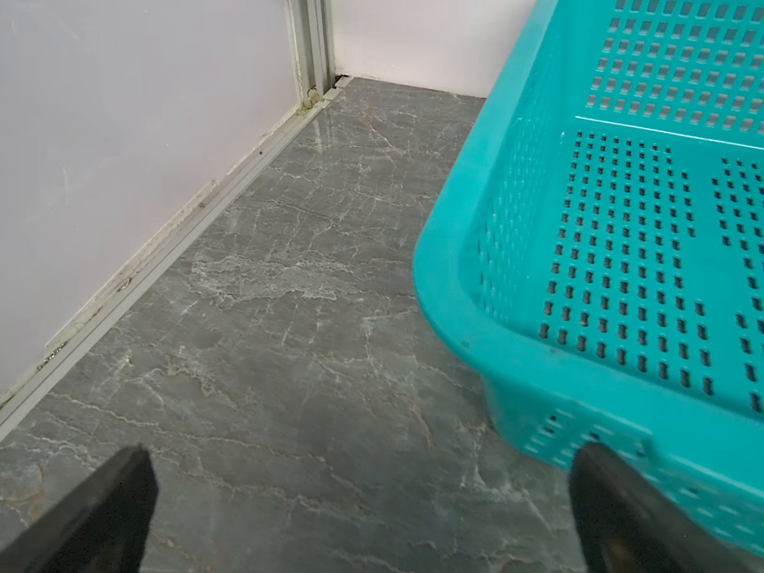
the teal basket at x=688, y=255 forward distance from tips along the gripper's pointing direction: 15.7 cm
the teal basket left or right of hand: right
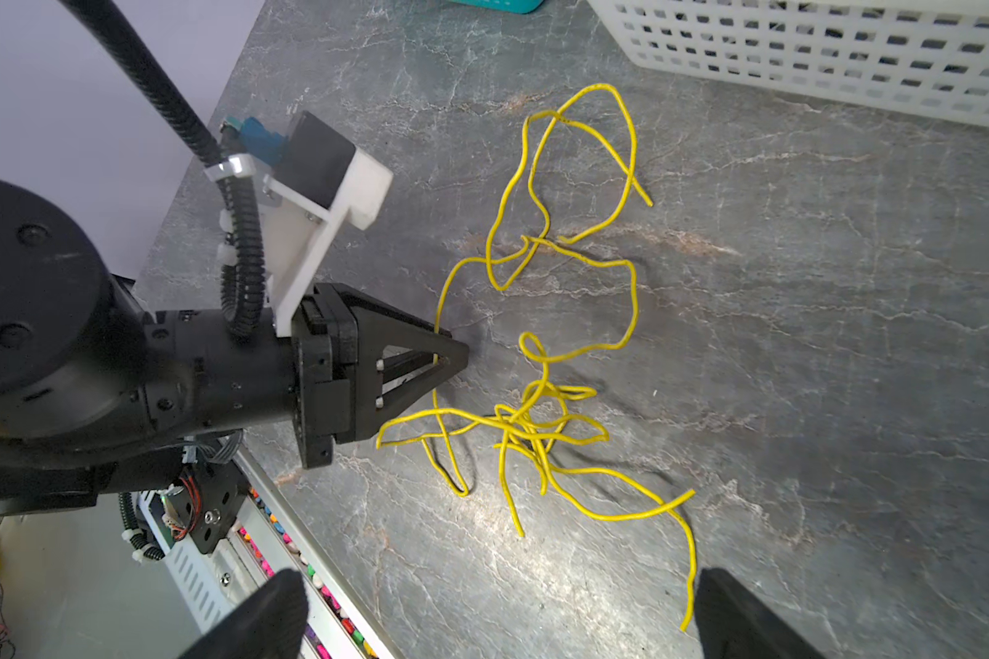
the white basket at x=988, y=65 forward distance from tips along the gripper's pointing direction: 11.0 cm
the white basket left or right of hand: right
